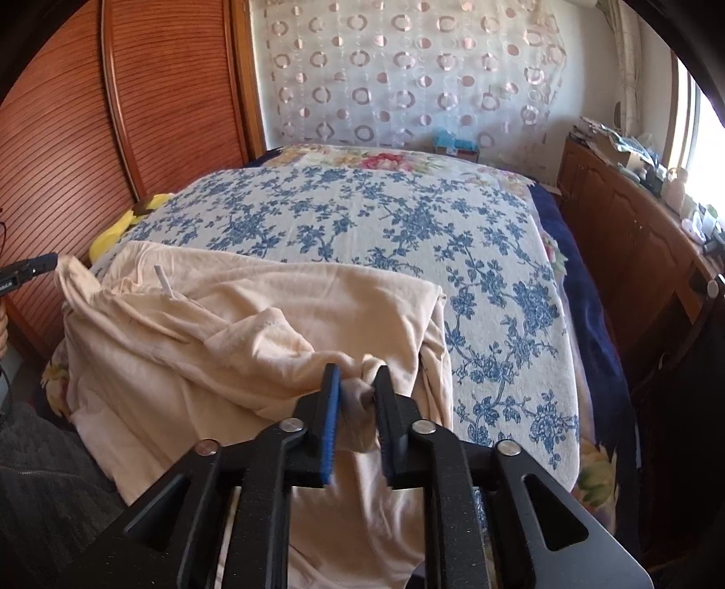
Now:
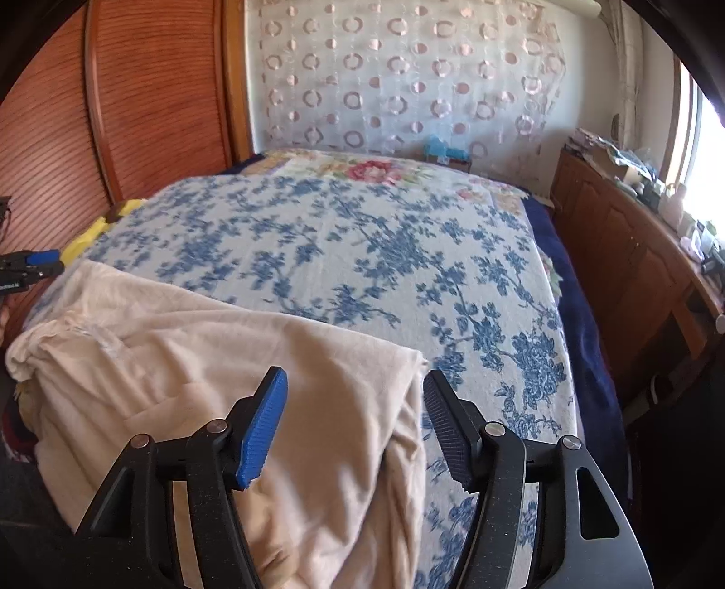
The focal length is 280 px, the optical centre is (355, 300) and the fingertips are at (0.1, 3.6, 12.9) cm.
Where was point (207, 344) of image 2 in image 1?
[272, 287]
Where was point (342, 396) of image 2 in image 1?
[386, 310]
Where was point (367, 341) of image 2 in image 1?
[401, 276]
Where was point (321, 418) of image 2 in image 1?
[371, 328]
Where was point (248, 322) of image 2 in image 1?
[306, 270]
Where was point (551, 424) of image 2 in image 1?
[549, 348]
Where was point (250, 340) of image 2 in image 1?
[309, 282]
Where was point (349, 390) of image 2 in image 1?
[392, 306]
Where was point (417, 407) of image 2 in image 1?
[441, 326]
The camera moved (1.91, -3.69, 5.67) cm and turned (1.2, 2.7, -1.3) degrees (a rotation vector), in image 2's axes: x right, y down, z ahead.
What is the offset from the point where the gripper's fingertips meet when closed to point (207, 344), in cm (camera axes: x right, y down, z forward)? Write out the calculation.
Match in image 1: (272, 287)
Lens distortion: too large to triangulate
Depth by eye ≈ 16.8 cm
Right of the camera ≈ -9.9 cm
Down from the camera ≈ 2.9 cm
From the fingertips = (right, down, depth) - fingertips = (-9.9, 2.9, 16.8) - (0.1, 3.6, 12.9) = (-10.0, -0.7, 3.9) cm
Between the fingers? no
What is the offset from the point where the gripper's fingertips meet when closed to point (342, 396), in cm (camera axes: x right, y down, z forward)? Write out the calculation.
Match in image 1: (386, 310)
Lens distortion: small
Corrected for the turn = (386, 310) rotated by (-1.2, -2.7, 1.3) degrees = (372, 316)
Disparity in y = 316 - 396 = -80 px
Pixels from centre = 316 - 300 = 16 px
Depth = (focal length * move down - pixels from centre * move ahead) / disparity = (280 * (-3.69) - 16 * 5.67) / (-80) = (-1033.2 - 90.72) / (-80) = -1123.92 / (-80) = 14.0 cm
Right of the camera ≈ -0.7 cm
Down from the camera ≈ 5.0 cm
From the fingertips = (right, down, depth) - fingertips = (-0.7, 5.0, 14.0) - (0.1, 3.6, 12.9) = (-0.8, 1.4, 1.1) cm
Between the fingers? maybe
